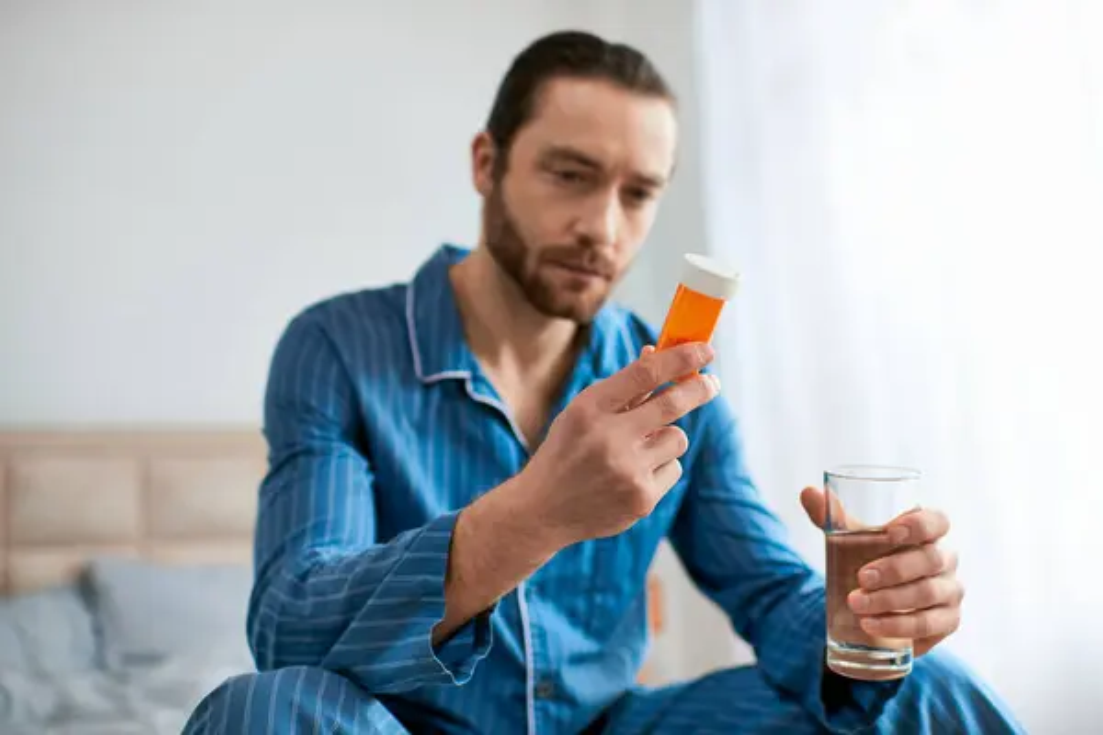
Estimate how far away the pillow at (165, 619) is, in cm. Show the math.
Edge pixels: (78, 589), (250, 589)
Physical size ≈ 35.2 cm
Size in the image = 250 - 78 = 172 px
Focal length ≈ 1170 px
Distance from the camera = focal length × physical size / size in the image = 1170 × 35.2 / 172 = 239.4 cm
